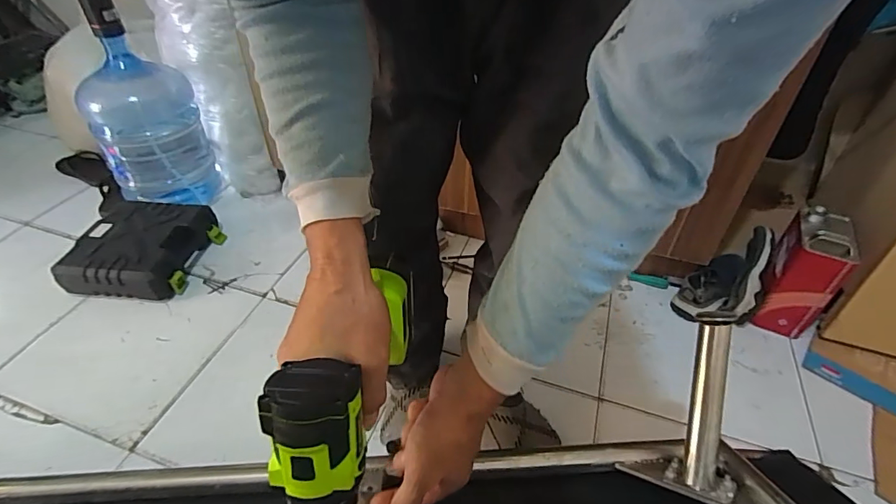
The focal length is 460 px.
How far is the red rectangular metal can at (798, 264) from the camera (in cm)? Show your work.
Edges: (842, 215), (763, 329)
Actual size ≈ 31.0 cm
Apparent size = √((842 − 763)² + (329 − 215)²) = 139 px
Depth = focal length × actual size ÷ apparent size = 460 × 31.0 ÷ 139 = 102.6 cm
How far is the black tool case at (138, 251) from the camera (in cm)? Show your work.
Edges: (51, 272), (225, 237)
Actual size ≈ 44.5 cm
Apparent size = √((225 − 51)² + (272 − 237)²) = 177 px
Depth = focal length × actual size ÷ apparent size = 460 × 44.5 ÷ 177 = 115.6 cm
